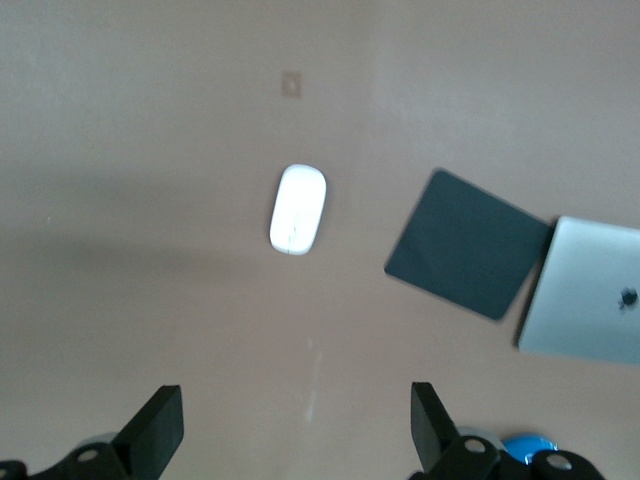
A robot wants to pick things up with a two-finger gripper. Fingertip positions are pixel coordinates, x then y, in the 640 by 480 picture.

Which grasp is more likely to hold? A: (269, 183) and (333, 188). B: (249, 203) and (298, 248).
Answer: A

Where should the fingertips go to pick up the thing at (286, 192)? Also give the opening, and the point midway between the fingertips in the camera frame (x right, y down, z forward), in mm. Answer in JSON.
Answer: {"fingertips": [[267, 202], [327, 215]], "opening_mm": 80, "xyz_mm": [-33, -46, 508]}

